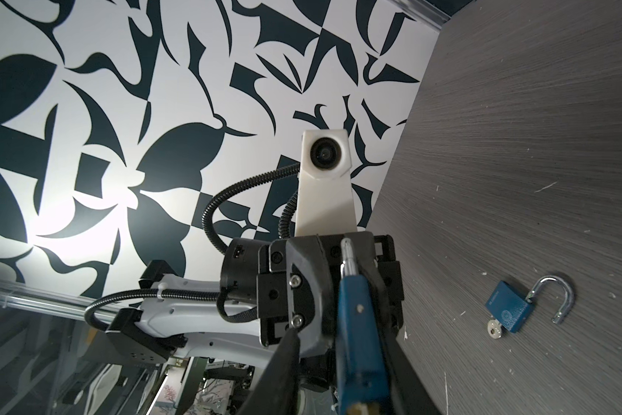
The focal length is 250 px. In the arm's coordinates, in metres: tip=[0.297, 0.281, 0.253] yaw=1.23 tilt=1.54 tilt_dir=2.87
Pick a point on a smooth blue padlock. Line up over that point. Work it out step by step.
Smooth blue padlock: at (360, 338)
Where the gripper would land: right of the picture
Error right in the picture: about 0.018 m (measured parallel to the ground, though from here the point appears left of the landing spot)
Error up in the picture: about -0.009 m
Picture right, in the arm's axes = (cos(yaw), sin(yaw)) = (cos(1.23), sin(1.23)) = (0.334, 0.942)
Picture up, in the arm's axes = (-sin(yaw), cos(yaw)) = (-0.942, 0.334)
Move = error right * picture right + error up * picture up = 0.018 * (0.334, 0.942) + (-0.009) * (-0.942, 0.334) = (0.014, 0.014) m
Target = tip + move = (0.297, 0.281) + (0.014, 0.014) = (0.311, 0.295) m
Distance to move = sqrt(0.014^2 + 0.014^2) = 0.01980 m
Lined up already (within 0.02 m)? 0.01980 < 0.02, so yes
